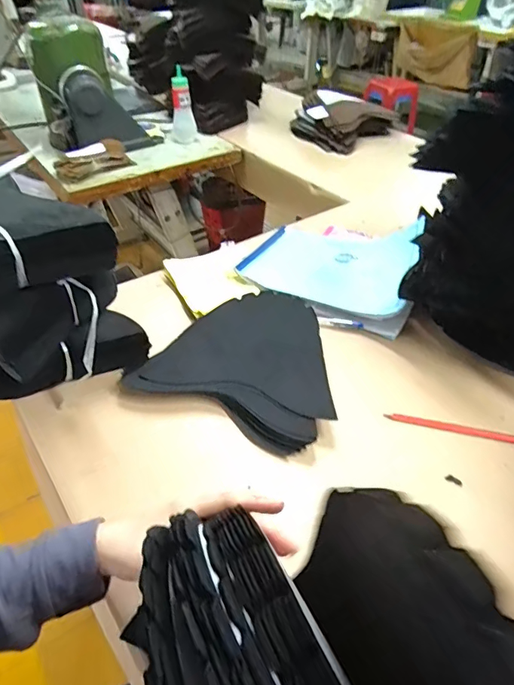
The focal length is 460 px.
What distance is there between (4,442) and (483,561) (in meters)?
1.559

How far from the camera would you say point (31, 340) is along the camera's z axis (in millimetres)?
540

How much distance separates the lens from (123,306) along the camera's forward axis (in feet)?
2.530

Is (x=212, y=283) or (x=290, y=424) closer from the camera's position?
(x=290, y=424)

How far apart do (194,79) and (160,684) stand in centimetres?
146.0

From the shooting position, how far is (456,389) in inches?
25.40

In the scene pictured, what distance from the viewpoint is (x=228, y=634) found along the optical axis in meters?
0.221

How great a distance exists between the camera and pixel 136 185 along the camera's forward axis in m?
1.222

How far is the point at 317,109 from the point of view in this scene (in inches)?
52.42

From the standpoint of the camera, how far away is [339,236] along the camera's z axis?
88.1 centimetres

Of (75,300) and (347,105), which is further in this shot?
(347,105)

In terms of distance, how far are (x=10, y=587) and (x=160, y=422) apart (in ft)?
0.867

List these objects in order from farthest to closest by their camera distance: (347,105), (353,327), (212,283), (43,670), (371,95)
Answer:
(371,95) > (347,105) > (43,670) > (212,283) > (353,327)

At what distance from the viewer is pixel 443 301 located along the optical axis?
0.626 m

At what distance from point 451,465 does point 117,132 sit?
1.285m

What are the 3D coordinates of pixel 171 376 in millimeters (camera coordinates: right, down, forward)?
(-113, 45, 605)

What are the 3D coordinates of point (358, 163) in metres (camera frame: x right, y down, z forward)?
(0.297, -0.524, 1.338)

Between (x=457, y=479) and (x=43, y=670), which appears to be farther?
(x=43, y=670)

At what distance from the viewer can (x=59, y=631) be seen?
43.65 inches

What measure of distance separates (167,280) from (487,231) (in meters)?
0.503

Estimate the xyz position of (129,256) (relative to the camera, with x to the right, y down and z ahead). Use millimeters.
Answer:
(-562, -380, 2012)

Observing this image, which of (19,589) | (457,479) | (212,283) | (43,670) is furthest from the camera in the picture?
(43,670)

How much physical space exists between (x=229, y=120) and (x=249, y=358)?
1.086 metres
